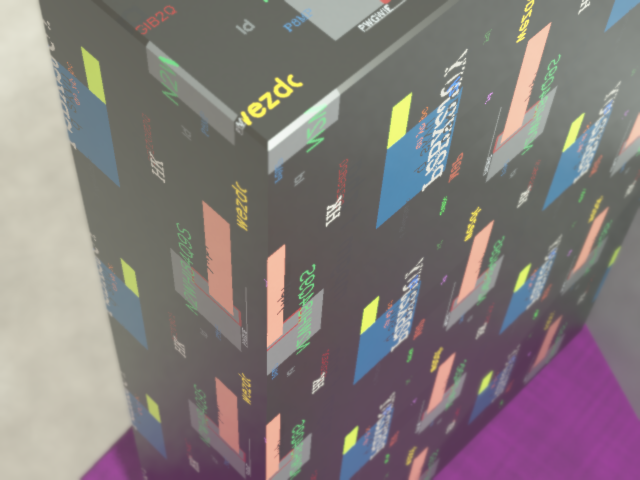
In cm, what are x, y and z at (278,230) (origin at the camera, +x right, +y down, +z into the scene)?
(-0.7, -0.2, 20.8)

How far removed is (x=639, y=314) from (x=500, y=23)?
0.257 m

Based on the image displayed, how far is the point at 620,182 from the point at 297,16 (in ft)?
0.667

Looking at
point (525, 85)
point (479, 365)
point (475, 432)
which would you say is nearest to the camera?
point (525, 85)

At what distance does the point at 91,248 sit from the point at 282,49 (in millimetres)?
1398

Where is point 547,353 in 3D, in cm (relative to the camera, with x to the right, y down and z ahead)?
(8.5, 4.2, 47.7)

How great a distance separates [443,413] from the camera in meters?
0.404

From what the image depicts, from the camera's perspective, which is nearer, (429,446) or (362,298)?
(362,298)

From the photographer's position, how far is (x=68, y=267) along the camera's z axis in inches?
61.03

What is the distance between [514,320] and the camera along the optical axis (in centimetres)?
39.3

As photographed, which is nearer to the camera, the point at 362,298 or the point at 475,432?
the point at 362,298

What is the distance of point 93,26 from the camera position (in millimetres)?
205

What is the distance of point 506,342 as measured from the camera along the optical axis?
40.6cm

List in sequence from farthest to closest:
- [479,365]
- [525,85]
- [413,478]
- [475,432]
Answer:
[475,432] → [413,478] → [479,365] → [525,85]

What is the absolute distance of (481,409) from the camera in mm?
450

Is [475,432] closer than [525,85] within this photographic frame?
No

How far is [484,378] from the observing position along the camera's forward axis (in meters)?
0.417

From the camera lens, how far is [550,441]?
478mm

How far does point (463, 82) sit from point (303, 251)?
41 millimetres

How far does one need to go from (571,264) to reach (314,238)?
19.8cm

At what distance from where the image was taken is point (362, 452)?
355 millimetres

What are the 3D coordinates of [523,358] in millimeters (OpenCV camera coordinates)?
(71, 41, 446)

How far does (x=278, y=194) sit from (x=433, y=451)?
0.252m
